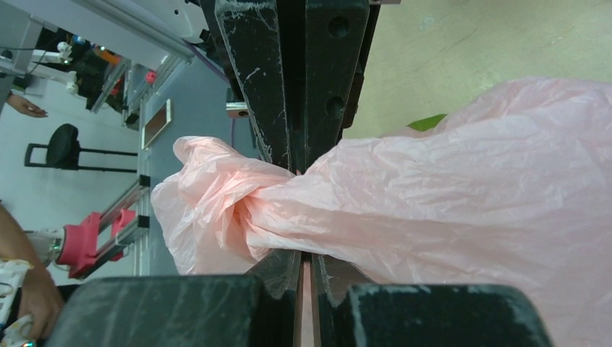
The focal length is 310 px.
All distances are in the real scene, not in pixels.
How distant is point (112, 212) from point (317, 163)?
90.8 cm

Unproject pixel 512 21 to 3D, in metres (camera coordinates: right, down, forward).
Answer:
(0.195, -0.152, 0.302)

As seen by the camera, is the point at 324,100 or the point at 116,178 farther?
the point at 116,178

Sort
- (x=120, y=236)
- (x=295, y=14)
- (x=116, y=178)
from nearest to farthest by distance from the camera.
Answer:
(x=295, y=14)
(x=120, y=236)
(x=116, y=178)

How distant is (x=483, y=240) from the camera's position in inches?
5.12

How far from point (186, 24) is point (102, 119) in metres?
2.718

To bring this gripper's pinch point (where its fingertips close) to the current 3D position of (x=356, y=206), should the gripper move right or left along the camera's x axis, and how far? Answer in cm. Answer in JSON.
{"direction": "right", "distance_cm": 1.9}

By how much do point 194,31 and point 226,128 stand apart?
227 millimetres

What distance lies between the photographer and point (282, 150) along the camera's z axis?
0.464 ft

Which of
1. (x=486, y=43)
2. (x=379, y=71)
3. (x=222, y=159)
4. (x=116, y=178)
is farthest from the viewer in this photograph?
(x=116, y=178)

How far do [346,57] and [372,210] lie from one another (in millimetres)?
59

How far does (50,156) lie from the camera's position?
6.761 feet

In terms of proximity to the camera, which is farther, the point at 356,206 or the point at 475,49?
the point at 475,49

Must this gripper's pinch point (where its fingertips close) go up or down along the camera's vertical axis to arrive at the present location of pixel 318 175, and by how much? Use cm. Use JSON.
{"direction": "up", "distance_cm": 2.7}

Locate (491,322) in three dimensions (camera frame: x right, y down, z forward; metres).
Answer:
(0.018, 0.014, 0.031)

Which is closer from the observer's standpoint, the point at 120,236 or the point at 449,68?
the point at 449,68

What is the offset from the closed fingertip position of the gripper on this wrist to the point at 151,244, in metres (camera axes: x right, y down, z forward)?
(-0.360, 0.124, 0.553)

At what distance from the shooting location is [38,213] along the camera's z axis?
6.635ft

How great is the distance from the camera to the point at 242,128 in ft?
1.827

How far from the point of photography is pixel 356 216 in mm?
117

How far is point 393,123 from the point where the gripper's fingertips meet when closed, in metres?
0.255

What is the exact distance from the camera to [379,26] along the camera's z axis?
1.349ft

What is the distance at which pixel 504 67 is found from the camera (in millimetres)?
297

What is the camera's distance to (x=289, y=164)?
144 millimetres

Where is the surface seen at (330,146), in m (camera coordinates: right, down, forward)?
(0.008, -0.014, 0.141)

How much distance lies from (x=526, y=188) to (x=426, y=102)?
23.2cm

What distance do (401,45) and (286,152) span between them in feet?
1.010
